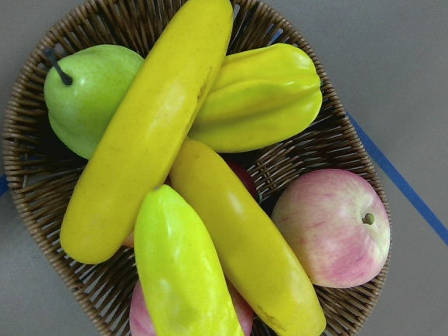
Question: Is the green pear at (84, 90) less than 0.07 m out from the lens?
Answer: No.

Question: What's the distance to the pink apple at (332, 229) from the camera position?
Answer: The estimated depth of the pink apple at (332, 229) from the camera is 0.222 m.

